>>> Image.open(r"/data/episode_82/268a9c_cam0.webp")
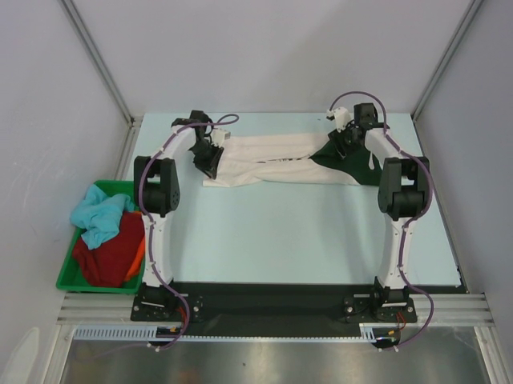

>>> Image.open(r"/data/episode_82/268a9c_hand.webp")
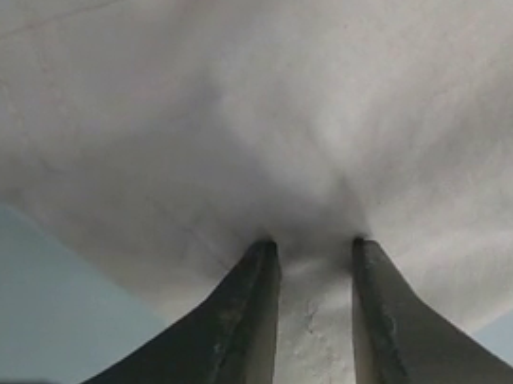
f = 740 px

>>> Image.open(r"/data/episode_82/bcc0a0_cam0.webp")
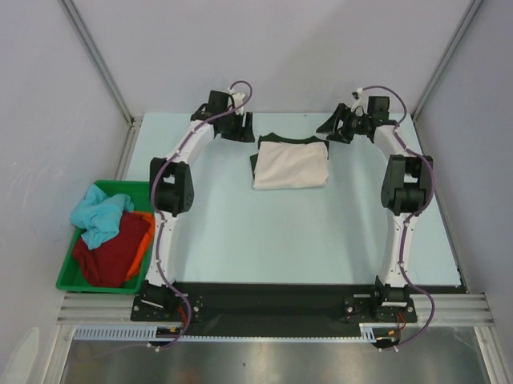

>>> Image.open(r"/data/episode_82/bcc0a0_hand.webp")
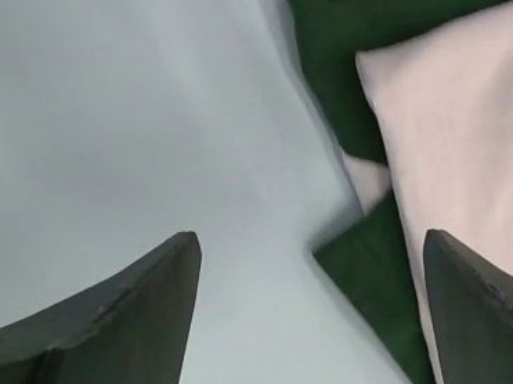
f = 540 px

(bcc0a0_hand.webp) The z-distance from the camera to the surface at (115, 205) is 209 millimeters.
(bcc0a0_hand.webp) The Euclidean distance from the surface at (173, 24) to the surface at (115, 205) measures 71 millimeters.
